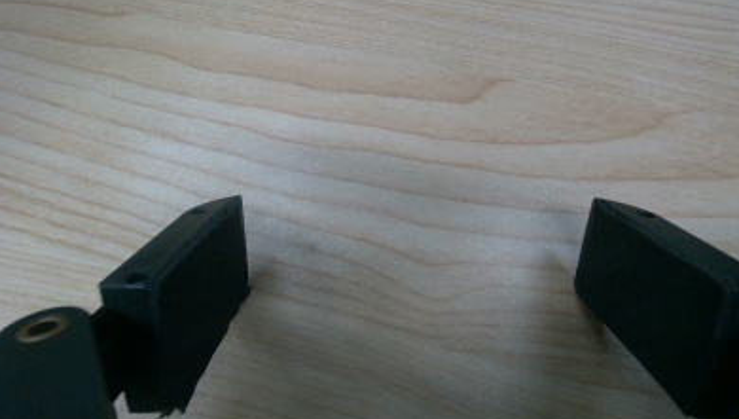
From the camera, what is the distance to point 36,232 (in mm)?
109

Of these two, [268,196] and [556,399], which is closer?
[556,399]

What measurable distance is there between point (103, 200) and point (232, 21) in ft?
0.248

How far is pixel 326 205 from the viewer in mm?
112

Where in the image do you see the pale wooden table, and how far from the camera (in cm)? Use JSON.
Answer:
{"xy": [425, 90], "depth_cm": 13.0}

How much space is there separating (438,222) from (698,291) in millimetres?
58

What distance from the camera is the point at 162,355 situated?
0.061 meters

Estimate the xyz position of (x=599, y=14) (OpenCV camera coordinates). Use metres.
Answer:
(0.082, -0.070, 0.145)

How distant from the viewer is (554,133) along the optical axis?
0.122 metres

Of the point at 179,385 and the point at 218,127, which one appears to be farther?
the point at 218,127

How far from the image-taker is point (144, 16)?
0.147 m

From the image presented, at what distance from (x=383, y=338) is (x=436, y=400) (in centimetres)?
1.7

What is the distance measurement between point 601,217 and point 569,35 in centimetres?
8.8

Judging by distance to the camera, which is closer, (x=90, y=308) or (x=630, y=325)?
(x=630, y=325)

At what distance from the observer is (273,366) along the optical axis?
0.094 meters

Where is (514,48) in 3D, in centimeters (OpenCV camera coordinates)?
(4.9, -5.4, 13.8)

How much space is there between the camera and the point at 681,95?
0.419 ft

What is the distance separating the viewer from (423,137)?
121mm
